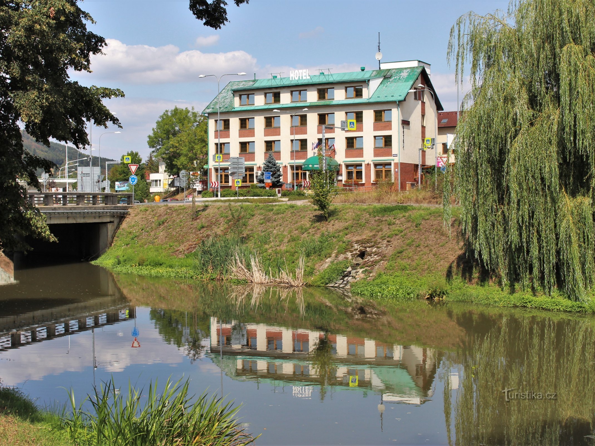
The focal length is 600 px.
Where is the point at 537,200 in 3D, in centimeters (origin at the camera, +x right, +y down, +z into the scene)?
(793, -76, 1995)

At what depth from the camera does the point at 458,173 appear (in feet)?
72.4

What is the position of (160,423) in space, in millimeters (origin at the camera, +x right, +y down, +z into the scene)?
(-1825, 2669, 7925)

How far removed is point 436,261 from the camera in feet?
83.5

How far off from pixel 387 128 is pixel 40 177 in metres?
35.1

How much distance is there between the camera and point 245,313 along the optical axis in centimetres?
2165

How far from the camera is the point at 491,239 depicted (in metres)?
21.1

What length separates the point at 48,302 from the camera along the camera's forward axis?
2435 cm

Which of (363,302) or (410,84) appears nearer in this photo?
(363,302)

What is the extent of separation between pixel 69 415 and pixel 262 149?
51802 millimetres

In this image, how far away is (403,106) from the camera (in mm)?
55090

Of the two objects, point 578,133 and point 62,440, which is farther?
point 578,133

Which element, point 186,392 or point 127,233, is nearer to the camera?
point 186,392

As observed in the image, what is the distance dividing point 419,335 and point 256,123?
4514 centimetres

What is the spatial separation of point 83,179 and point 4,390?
4058cm

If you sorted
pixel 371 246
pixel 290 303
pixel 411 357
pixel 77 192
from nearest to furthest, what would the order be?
pixel 411 357 → pixel 290 303 → pixel 371 246 → pixel 77 192

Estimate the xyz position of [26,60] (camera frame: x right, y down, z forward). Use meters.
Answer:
(-4.79, -2.87, 10.46)

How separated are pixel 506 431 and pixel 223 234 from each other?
26.1 m

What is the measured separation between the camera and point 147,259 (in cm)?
3504

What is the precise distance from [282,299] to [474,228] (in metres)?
8.08

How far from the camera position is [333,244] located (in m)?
29.3

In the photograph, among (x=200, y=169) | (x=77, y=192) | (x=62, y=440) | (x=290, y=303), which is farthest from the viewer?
(x=200, y=169)

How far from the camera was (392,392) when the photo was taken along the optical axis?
41.4ft
